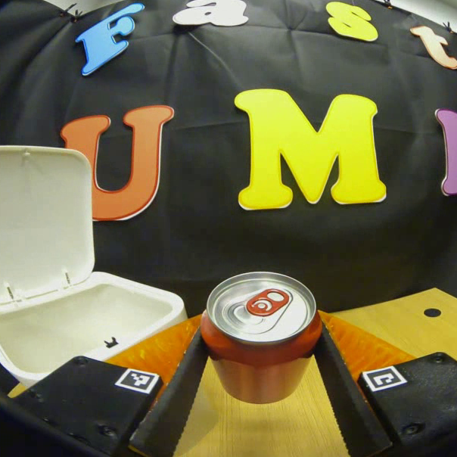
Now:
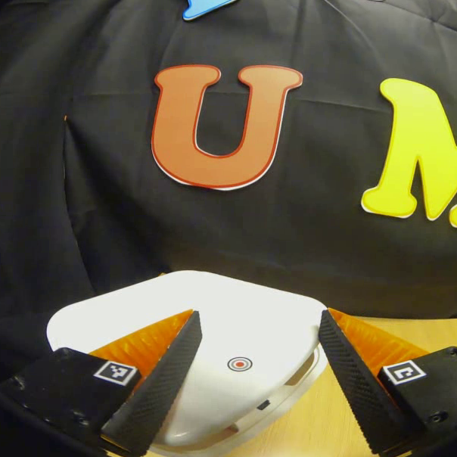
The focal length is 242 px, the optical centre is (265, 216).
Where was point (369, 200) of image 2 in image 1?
[246, 199]
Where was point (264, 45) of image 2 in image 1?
[144, 88]
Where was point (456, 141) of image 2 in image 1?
[316, 128]
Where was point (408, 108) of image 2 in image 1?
[261, 113]
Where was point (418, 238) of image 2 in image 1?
[308, 223]
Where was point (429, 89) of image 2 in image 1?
[280, 91]
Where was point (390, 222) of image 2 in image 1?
[274, 214]
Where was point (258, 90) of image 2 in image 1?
[139, 129]
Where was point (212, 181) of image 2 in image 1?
[114, 214]
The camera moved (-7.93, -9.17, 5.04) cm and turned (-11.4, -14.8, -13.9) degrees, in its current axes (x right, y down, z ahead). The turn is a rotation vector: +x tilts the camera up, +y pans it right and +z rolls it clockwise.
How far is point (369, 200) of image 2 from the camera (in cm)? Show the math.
Match in image 1: (246, 199)
Lens distortion: too large to triangulate
Depth by eye ≈ 40.4 cm
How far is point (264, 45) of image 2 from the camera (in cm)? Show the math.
Match in image 1: (144, 88)
Lens distortion: too large to triangulate
Depth by eye ≈ 36.4 cm
